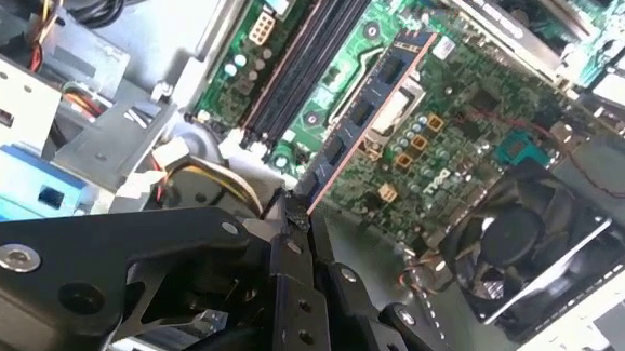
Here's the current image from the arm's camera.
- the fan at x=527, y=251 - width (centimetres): 9
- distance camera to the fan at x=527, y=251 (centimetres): 27
